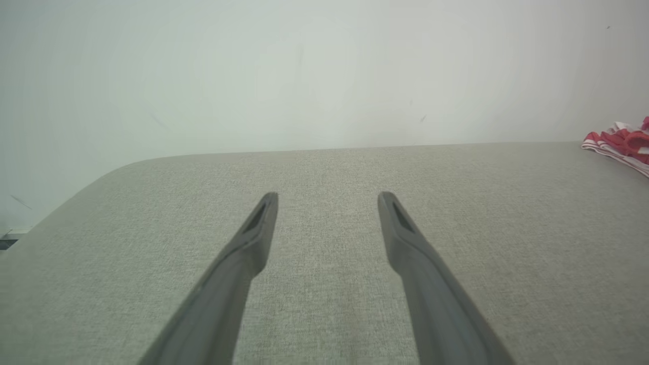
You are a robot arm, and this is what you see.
1. In this picture, how far from the camera is point (363, 166)?
34.7 cm
2. In this picture, how far from the camera is point (456, 184)?
29.8 cm
3. In this picture, how far from the camera is point (99, 112)?
50.3 cm
4. In this picture, how far from the camera is point (134, 246)?
23.1 cm
5. In this picture, how far from the camera is point (264, 94)?
51.0 cm
6. In this picture, how far from the camera is point (108, 317)?
17.5 cm
7. depth from camera for point (419, 18)
45.8 cm
8. Kindly provide the distance between point (419, 18) and point (108, 317).
61.4 cm
